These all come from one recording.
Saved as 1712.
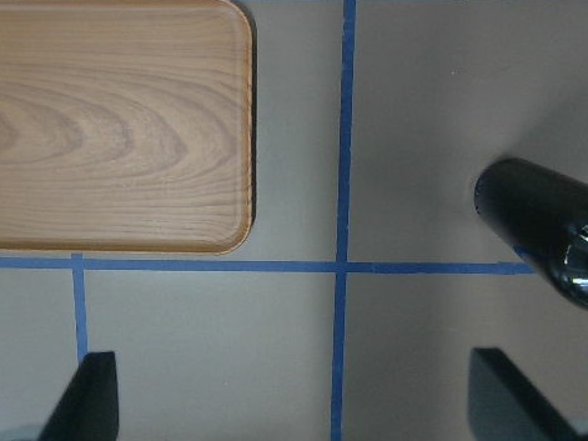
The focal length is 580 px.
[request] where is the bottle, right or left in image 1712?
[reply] right
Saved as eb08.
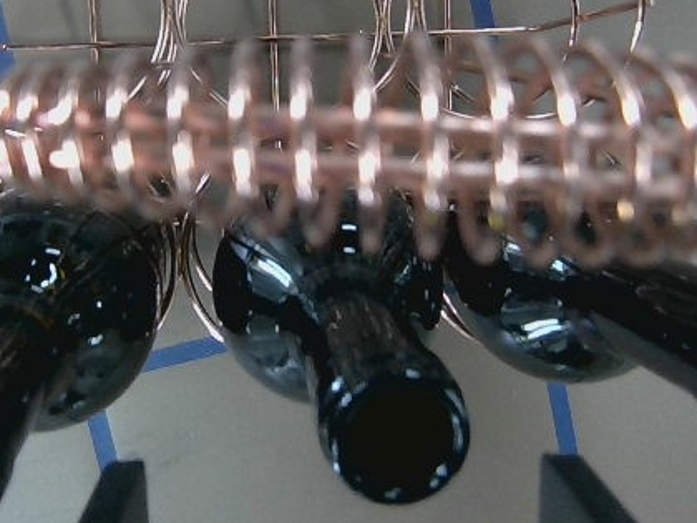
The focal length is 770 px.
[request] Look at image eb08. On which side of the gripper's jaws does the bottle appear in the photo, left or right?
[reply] left
